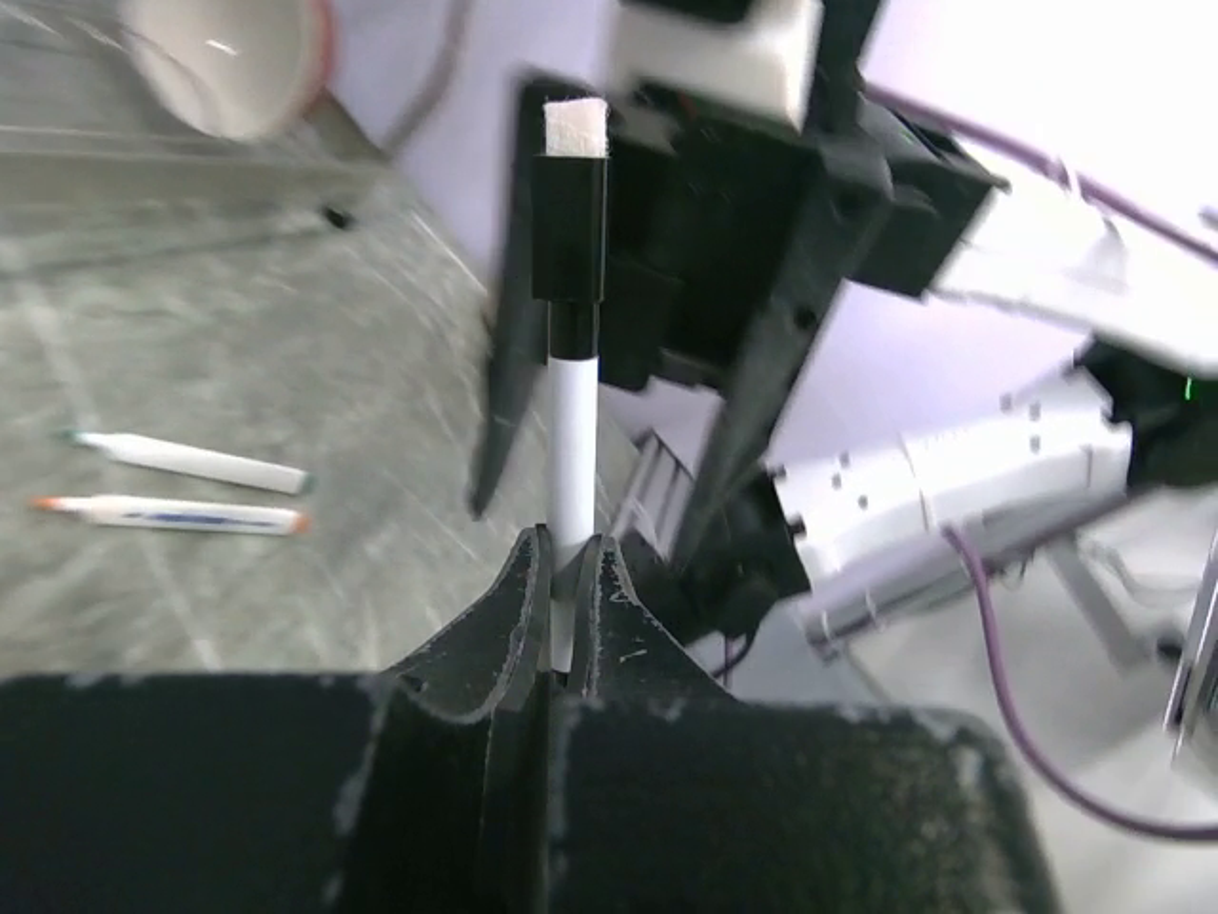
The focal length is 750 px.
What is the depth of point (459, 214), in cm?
72.7
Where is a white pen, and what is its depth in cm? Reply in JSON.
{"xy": [128, 448], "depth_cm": 31.5}
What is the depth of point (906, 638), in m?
0.891
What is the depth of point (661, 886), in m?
0.029
